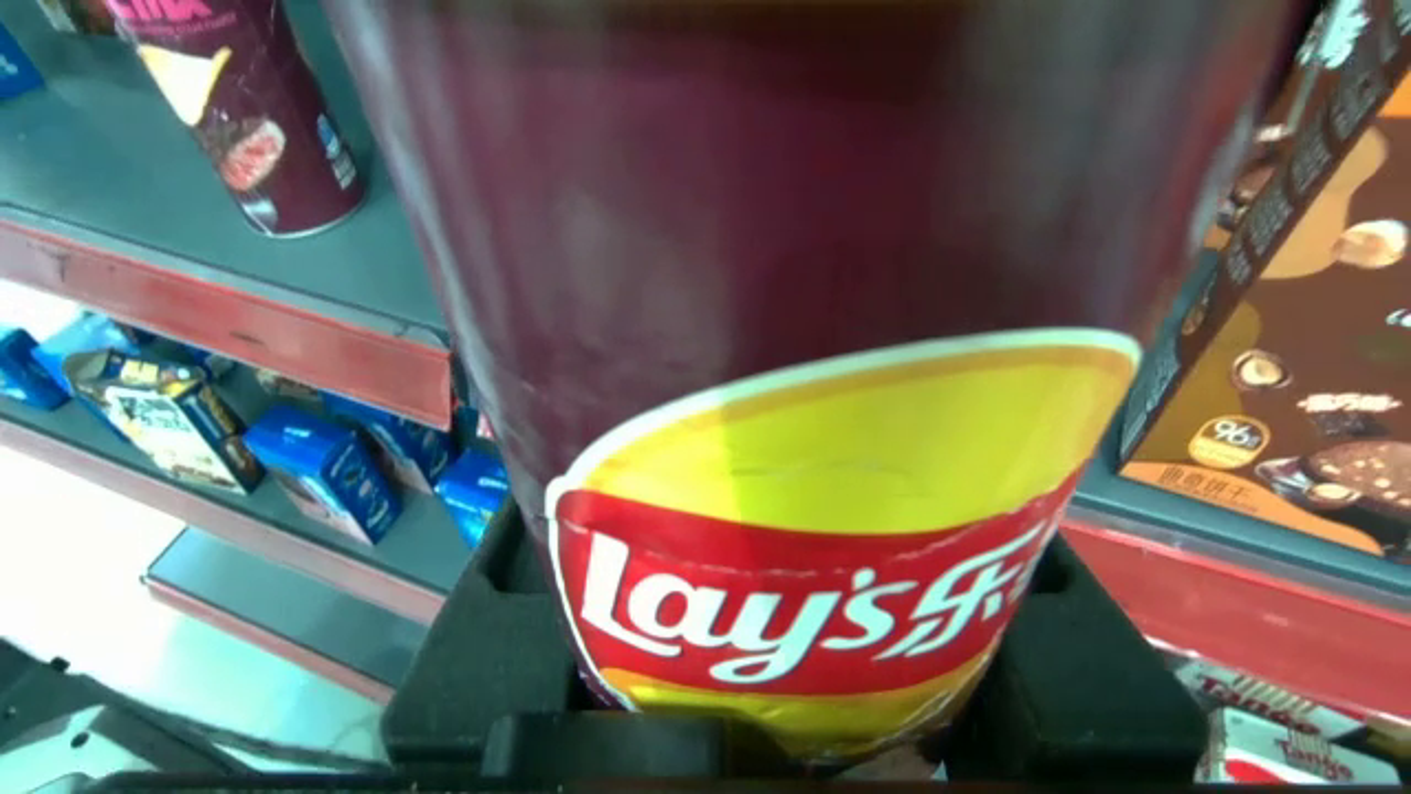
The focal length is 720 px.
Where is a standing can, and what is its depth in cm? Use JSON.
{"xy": [243, 111], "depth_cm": 32.8}
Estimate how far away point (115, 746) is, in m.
0.34
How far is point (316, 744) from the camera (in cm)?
107.7
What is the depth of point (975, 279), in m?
0.04
